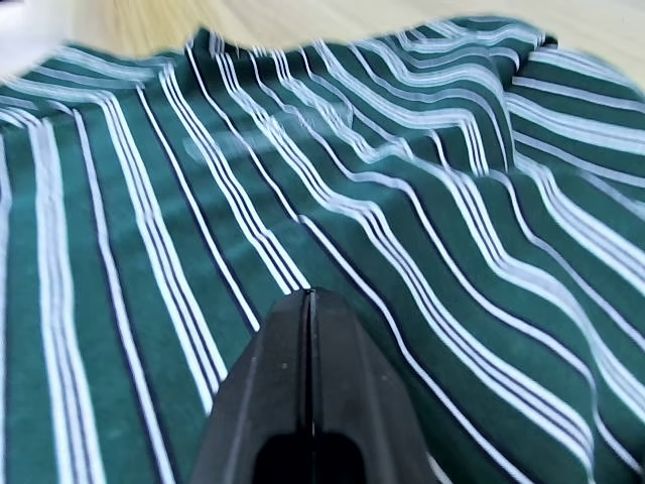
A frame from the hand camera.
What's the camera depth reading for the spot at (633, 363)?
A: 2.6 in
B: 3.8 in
B
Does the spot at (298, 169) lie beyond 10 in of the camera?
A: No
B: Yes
A
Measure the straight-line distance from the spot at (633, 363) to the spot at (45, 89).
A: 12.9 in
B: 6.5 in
A
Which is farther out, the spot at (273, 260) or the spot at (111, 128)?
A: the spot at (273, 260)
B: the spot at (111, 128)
B
